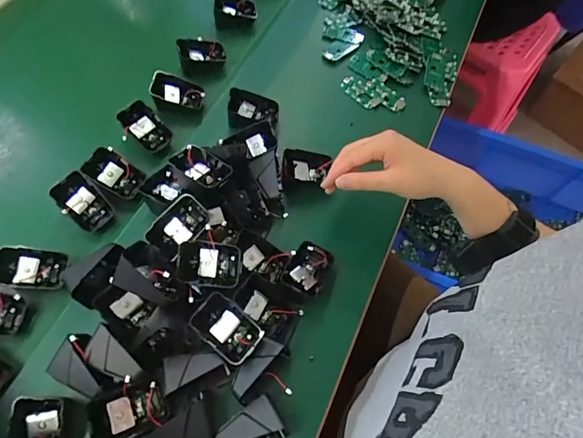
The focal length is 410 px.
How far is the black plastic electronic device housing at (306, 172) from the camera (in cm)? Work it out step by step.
Edges: (281, 165), (331, 164)
Physical size: about 6.3 cm
Apparent size = sqrt((331 - 281)^2 + (165 - 164)^2) = 50 px
Depth = focal length * physical size / apparent size = 410 * 6.3 / 50 = 51.7 cm
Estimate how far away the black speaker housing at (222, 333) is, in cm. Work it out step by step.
Edges: (199, 305), (252, 353)
Physical size: about 7.3 cm
Apparent size = sqrt((252 - 199)^2 + (353 - 305)^2) = 72 px
Depth = focal length * physical size / apparent size = 410 * 7.3 / 72 = 41.6 cm
